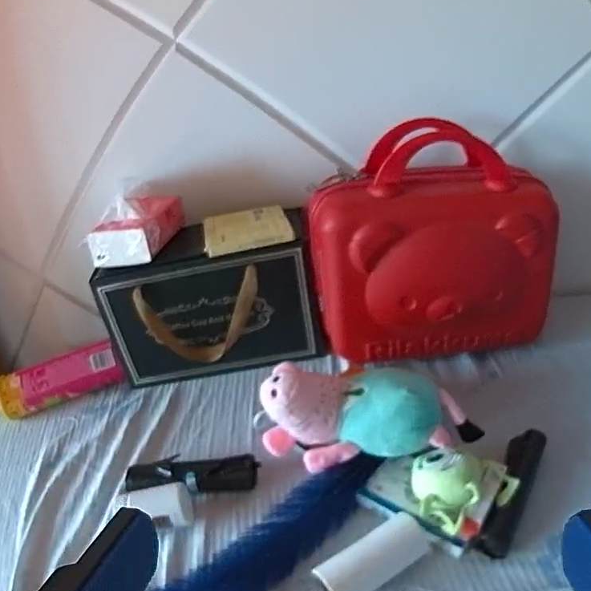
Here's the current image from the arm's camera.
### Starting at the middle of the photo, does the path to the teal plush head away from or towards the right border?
towards

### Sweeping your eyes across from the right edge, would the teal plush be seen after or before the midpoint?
before

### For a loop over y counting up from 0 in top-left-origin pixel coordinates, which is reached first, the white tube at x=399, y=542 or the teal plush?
the teal plush

